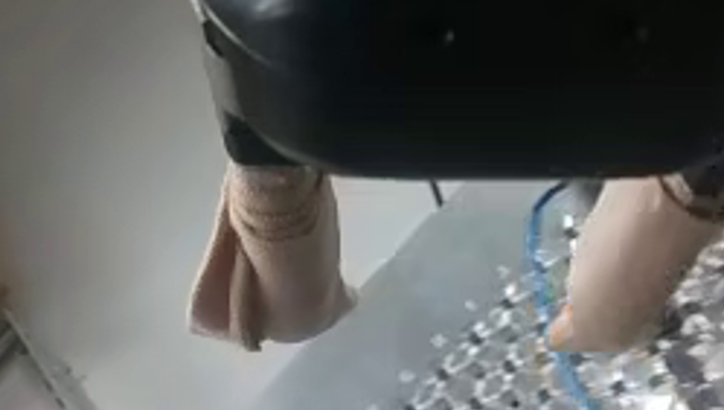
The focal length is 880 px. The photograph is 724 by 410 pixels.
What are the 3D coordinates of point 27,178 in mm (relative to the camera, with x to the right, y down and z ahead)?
(-653, -49, 1781)

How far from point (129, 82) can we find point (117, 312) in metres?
0.53

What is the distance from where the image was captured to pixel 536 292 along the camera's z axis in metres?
0.35

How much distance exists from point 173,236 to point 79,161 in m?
0.34

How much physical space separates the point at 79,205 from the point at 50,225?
0.217 ft

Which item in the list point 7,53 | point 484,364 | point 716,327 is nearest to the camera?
point 716,327

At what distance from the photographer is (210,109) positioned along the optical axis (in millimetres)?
1641

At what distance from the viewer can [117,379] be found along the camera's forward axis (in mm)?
1402

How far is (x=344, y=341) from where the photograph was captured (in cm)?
38.5

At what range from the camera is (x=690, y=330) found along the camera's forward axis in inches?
12.45

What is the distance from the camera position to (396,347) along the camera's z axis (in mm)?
371

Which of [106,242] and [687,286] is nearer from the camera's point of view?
[687,286]

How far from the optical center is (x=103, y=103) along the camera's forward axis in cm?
180.2

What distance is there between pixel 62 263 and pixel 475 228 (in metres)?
1.35

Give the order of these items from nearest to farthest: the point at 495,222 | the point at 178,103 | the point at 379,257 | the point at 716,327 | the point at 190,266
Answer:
the point at 716,327, the point at 495,222, the point at 379,257, the point at 190,266, the point at 178,103

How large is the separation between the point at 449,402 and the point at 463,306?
4.2 centimetres

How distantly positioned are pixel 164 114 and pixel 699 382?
4.888 ft

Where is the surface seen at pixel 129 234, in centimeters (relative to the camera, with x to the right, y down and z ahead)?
(-40.4, 5.2, 156.3)

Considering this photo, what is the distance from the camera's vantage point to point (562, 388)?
12.87 inches

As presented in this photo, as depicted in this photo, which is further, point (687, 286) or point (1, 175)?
point (1, 175)

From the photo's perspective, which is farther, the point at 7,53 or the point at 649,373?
the point at 7,53

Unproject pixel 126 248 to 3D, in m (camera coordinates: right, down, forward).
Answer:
(-0.405, 0.076, 1.547)

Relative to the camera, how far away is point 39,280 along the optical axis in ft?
5.26
